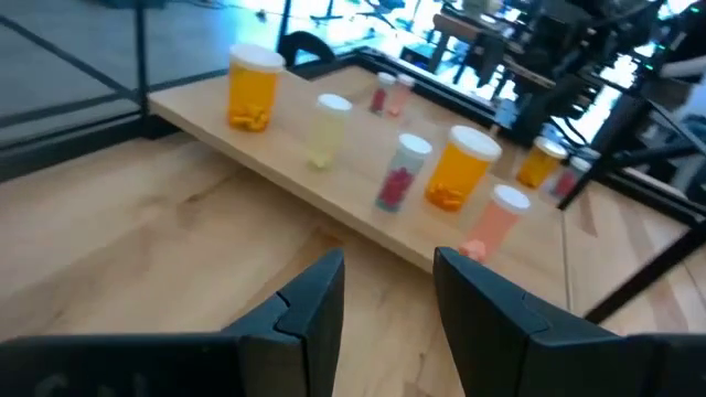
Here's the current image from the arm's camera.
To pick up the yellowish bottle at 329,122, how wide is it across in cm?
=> 2.7 cm.
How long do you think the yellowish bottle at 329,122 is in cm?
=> 6.3 cm.
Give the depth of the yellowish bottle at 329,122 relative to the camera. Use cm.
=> 28.0 cm.
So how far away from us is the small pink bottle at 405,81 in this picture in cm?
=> 55.5 cm.
